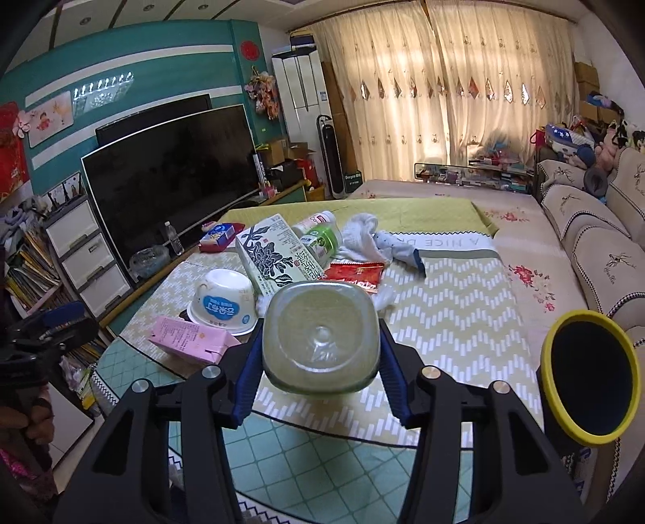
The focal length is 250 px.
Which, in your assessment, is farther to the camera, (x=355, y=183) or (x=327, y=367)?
(x=355, y=183)

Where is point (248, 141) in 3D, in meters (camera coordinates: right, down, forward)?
(-0.664, -1.141, 2.043)

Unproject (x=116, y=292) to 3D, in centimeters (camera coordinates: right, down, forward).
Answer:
(-122.3, 16.8, 111.3)

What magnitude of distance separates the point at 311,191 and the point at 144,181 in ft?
5.30

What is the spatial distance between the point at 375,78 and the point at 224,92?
5.453 ft

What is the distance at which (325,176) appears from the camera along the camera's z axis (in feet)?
8.55

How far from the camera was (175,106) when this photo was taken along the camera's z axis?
4.673 feet

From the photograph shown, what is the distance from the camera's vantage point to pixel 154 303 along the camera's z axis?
38.9 cm

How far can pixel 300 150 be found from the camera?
235.4 centimetres

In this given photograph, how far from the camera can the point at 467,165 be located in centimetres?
229.4

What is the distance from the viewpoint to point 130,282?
1.20m

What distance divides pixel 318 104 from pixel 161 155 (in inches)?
68.95

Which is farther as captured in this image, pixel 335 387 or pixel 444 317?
pixel 444 317

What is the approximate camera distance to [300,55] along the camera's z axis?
1.99 meters

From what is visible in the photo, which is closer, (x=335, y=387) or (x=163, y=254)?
(x=335, y=387)

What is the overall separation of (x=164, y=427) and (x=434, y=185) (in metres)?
2.56

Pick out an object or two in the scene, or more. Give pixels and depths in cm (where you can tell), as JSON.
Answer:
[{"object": "small green-labelled bottle", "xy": [320, 238], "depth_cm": 37.8}, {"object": "pale green bottle", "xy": [320, 339], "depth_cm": 9.2}, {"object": "yellow-rimmed bin", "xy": [552, 363]}, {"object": "worktop", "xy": [443, 306], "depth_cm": 26.9}]

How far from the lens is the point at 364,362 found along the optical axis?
87mm
